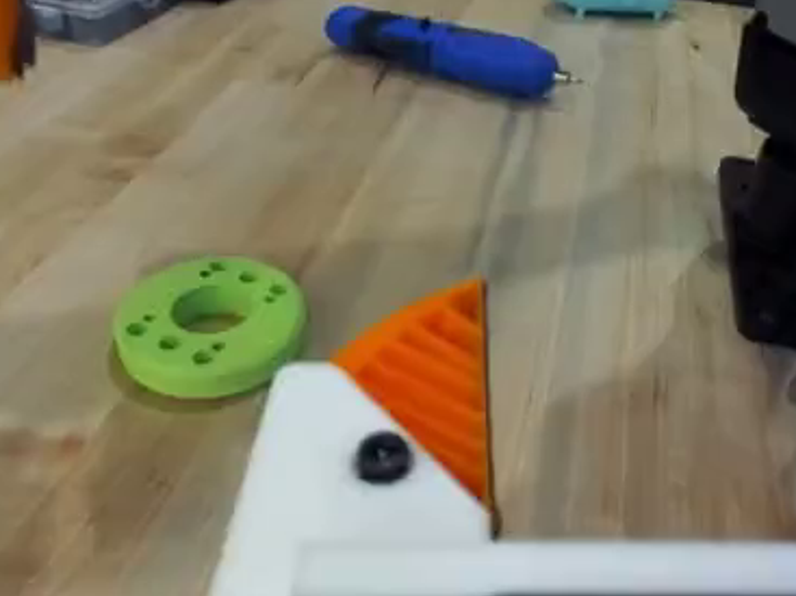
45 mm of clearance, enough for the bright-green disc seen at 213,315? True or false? False
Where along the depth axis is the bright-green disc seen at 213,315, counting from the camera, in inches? 15.9 in
